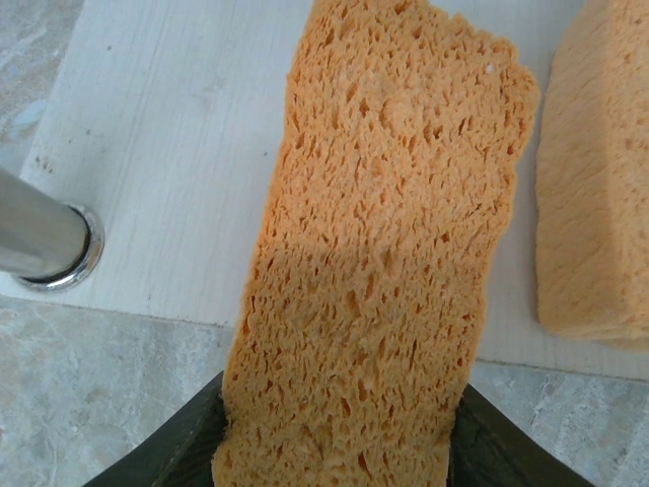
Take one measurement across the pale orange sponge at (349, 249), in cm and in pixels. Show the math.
Actual size ≈ 4.3 cm
Edges: (260, 230), (485, 278)
Apparent size = √((485 - 260)² + (278 - 230)²) = 230 px
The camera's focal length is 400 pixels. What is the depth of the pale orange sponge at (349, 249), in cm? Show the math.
Distance from the camera = focal length · actual size / apparent size = 400 · 4.3 / 230 = 7.5 cm
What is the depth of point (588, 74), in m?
0.11
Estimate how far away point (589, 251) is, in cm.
10.0
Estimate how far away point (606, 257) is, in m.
0.10
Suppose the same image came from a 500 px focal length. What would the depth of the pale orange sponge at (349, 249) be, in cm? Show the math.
Distance from the camera = focal length · actual size / apparent size = 500 · 4.3 / 230 = 9.3 cm
